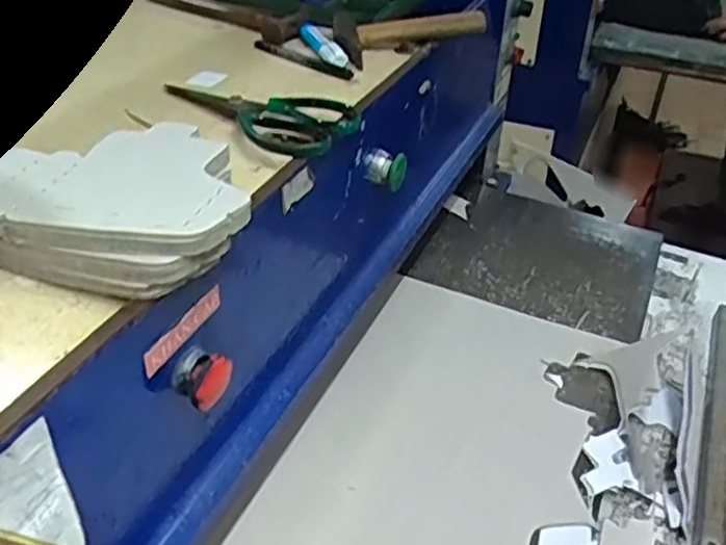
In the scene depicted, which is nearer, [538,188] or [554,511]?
[554,511]

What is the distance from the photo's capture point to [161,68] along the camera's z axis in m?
0.726

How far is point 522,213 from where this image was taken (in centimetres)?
111.6

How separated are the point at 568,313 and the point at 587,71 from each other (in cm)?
94.5

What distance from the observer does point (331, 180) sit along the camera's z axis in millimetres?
622

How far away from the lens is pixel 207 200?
44.4cm

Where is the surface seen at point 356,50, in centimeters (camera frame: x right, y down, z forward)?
(-0.7, -22.4, 72.9)

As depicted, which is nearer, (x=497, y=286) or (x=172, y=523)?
(x=172, y=523)

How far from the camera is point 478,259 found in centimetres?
101.8

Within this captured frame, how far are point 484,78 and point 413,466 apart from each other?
1.898 feet

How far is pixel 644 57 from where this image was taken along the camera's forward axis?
2.033 metres

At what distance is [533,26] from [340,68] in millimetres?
964

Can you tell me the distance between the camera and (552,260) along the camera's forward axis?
1.017m

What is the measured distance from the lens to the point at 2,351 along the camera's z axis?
0.401 meters

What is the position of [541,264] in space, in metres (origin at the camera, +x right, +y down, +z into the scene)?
(0.248, -0.011, 1.003)

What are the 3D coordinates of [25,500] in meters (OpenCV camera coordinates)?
(-0.174, 0.118, 0.372)

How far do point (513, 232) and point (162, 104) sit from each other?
0.577 m

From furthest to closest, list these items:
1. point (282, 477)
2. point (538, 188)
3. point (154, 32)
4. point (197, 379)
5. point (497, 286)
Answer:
point (538, 188) → point (497, 286) → point (154, 32) → point (282, 477) → point (197, 379)

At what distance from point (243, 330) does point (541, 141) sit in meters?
1.393

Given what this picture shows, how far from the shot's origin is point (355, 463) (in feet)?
2.532

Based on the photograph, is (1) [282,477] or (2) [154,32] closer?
(1) [282,477]

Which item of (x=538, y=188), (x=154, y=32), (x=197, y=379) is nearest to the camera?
(x=197, y=379)

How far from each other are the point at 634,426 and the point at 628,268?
0.307 meters
